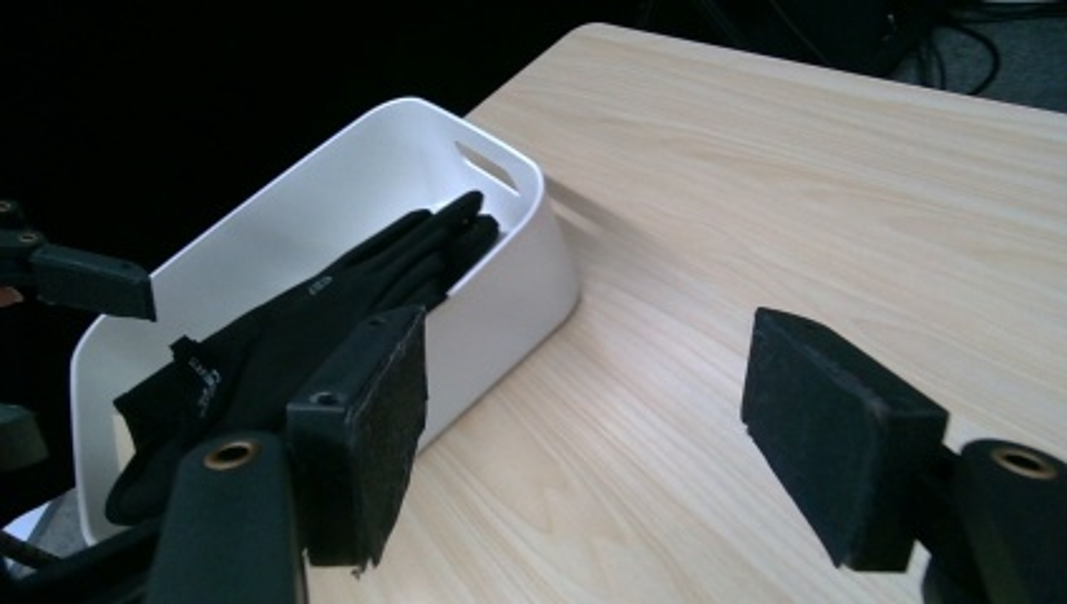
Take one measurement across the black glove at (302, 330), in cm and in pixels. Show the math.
Physical span ≈ 21.2 cm
Opposite edges: (137, 450), (479, 203)
Span in pixels = √((479 − 137)² + (450 − 203)²) = 422 px
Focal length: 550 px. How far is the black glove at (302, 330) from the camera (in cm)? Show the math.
Distance = focal length × physical span / span in pixels = 550 × 21.2 / 422 = 27.6 cm
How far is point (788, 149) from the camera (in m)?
0.36
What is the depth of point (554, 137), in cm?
46.4
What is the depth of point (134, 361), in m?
0.36
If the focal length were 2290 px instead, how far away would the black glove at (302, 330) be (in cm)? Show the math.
Distance = focal length × physical span / span in pixels = 2290 × 21.2 / 422 = 115.0 cm
